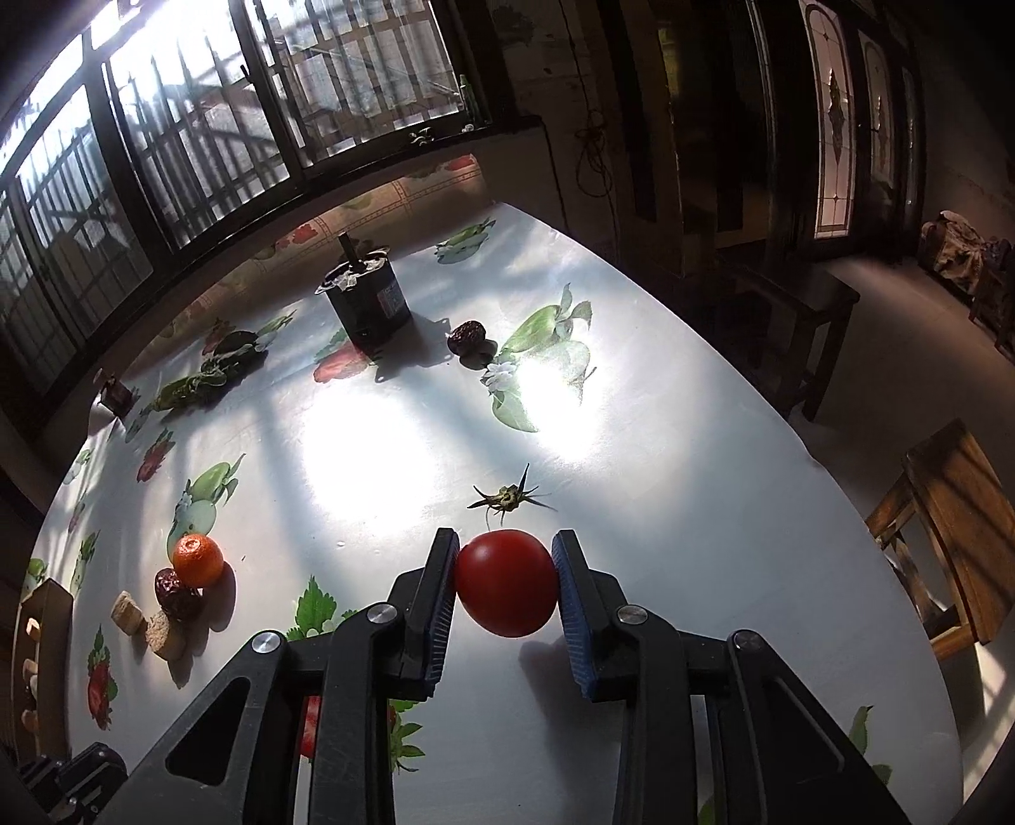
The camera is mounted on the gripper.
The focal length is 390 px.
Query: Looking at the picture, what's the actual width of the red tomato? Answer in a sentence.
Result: The red tomato is roughly 2.8 cm across.
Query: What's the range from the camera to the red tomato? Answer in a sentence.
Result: The camera depth at the red tomato is 9.8 cm.
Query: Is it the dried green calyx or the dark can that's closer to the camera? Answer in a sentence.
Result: Out of the dried green calyx and the dark can, closest to the camera is the dried green calyx.
